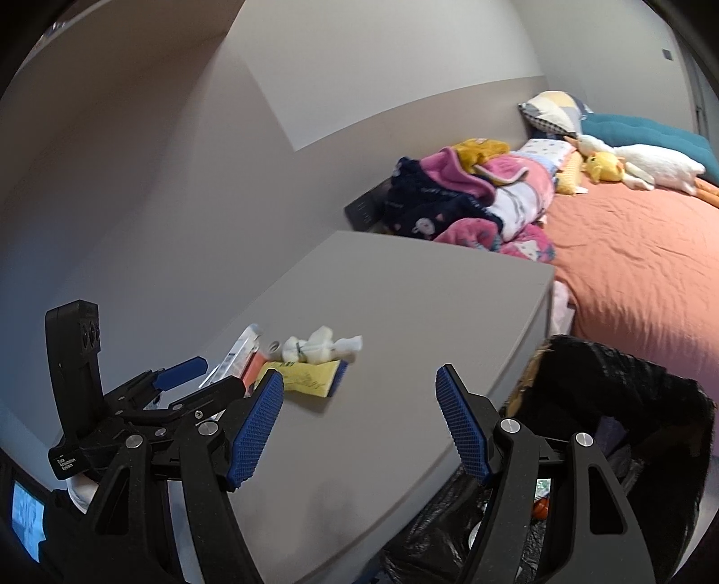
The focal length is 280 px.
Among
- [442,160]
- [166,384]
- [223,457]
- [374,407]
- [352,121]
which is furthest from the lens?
[352,121]

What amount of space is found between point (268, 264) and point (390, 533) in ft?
1.760

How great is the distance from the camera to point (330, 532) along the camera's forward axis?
6.89 inches

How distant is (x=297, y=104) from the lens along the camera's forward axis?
489 mm

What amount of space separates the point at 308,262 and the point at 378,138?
39.0 centimetres

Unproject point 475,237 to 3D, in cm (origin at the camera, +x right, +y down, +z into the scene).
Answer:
(21.4, -12.2, 47.3)

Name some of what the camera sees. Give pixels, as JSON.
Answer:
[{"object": "black-lined bin", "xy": [629, 404]}, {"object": "bed", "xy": [629, 270]}]

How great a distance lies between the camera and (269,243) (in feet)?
1.841

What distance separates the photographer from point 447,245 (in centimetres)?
41.5

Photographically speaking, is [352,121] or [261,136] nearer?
[261,136]

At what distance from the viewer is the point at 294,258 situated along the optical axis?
1.989 feet

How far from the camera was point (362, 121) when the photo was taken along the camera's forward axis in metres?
0.600

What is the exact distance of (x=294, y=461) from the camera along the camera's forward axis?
0.807 ft

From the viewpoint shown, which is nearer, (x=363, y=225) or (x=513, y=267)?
(x=513, y=267)

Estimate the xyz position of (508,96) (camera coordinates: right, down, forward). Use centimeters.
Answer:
(79.6, -110.9, 100.9)

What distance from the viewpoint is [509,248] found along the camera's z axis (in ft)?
1.926

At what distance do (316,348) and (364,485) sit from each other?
0.172m

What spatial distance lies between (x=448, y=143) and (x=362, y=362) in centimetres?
85.9
